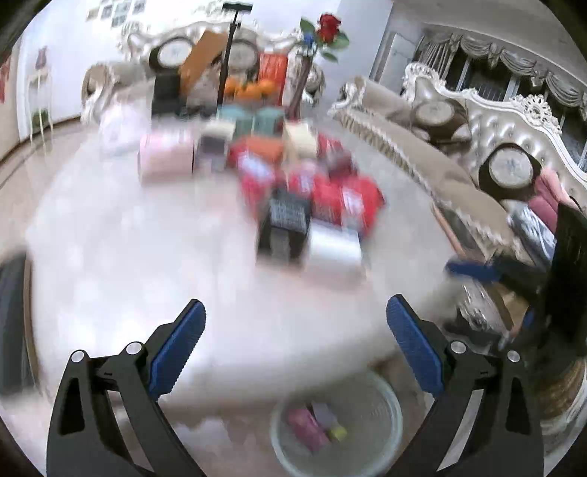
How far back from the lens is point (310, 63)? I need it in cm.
49.4

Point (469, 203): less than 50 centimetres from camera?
no

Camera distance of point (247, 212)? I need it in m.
0.259

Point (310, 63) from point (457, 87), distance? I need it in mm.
3439

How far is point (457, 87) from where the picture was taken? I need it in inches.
86.6

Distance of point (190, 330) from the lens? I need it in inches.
3.6

